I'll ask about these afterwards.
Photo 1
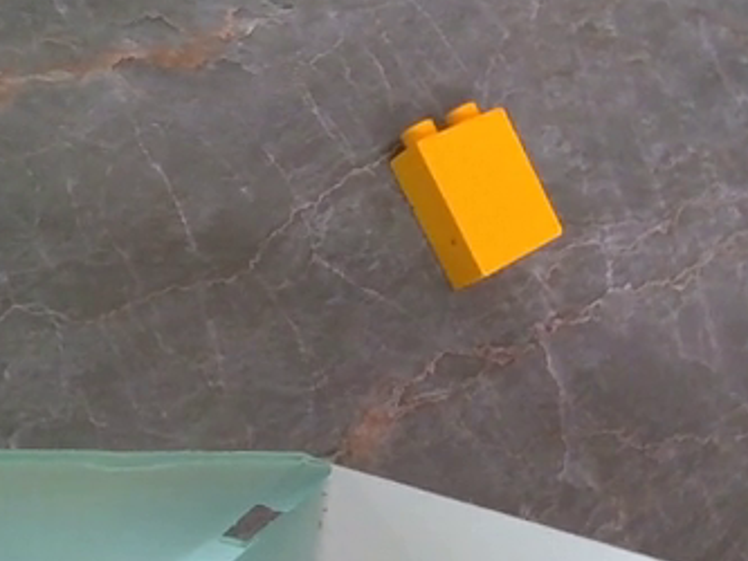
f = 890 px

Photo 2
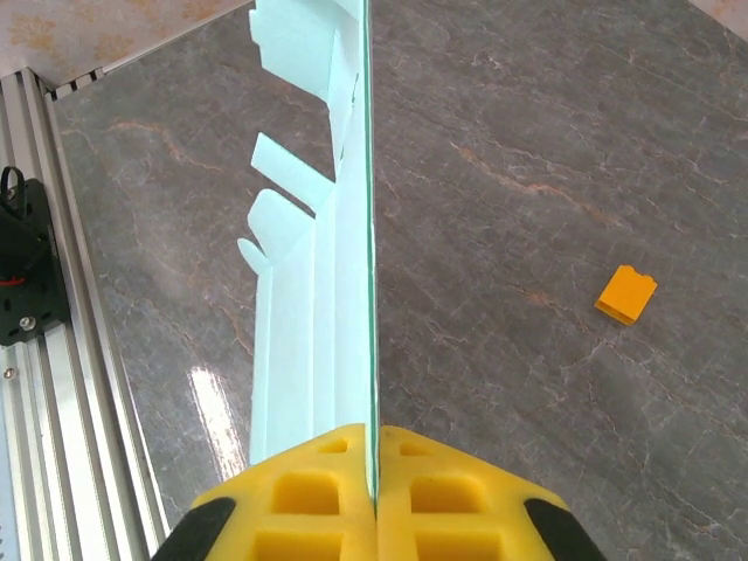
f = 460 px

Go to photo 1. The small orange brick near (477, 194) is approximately 4 centimeters in width.
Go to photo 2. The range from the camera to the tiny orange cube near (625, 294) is 37 centimeters.
